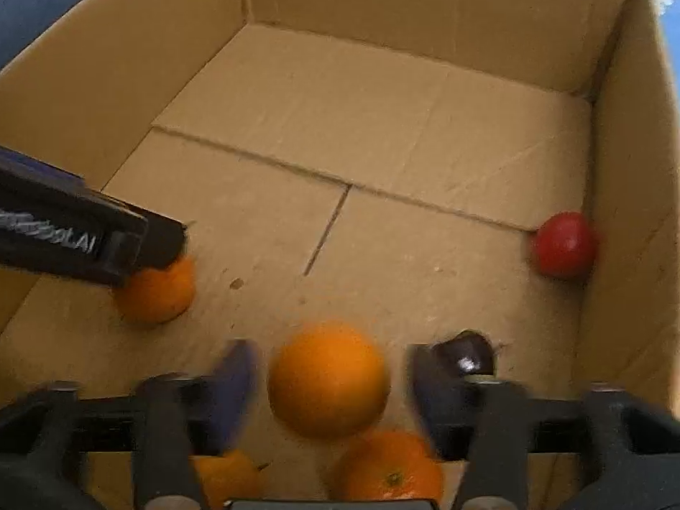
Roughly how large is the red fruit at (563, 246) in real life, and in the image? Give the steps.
True size ≈ 3.2 cm
Edges: (563, 212), (563, 279)
Apparent size = 279 - 212 = 67 px
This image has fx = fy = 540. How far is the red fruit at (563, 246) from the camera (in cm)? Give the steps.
Distance = focal length × true size / apparent size = 540 × 3.2 / 67 = 25.8 cm
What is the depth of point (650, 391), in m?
0.127
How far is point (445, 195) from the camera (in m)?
0.290
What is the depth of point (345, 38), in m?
0.383
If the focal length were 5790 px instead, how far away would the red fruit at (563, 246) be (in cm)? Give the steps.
Distance = focal length × true size / apparent size = 5790 × 3.2 / 67 = 276.5 cm
